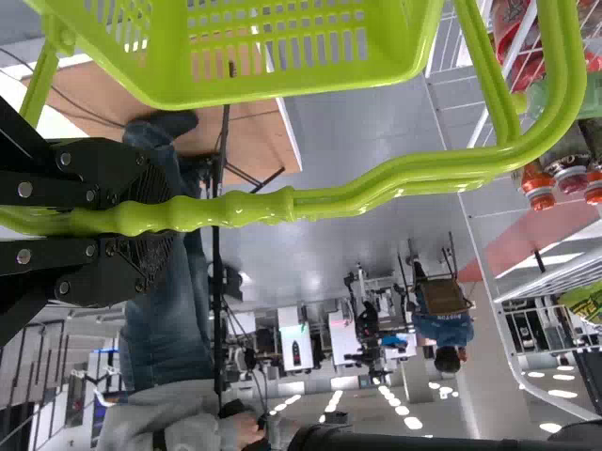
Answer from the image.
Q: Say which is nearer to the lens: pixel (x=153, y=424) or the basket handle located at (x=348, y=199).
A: the basket handle located at (x=348, y=199)
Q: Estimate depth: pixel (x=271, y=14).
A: 388mm
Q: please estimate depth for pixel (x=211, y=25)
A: 400mm
